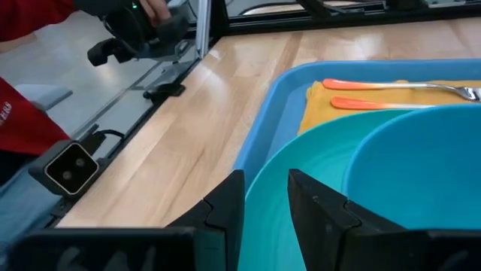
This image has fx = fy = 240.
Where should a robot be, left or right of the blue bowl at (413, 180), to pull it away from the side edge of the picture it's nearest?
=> left
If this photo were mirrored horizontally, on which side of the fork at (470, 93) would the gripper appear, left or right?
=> right
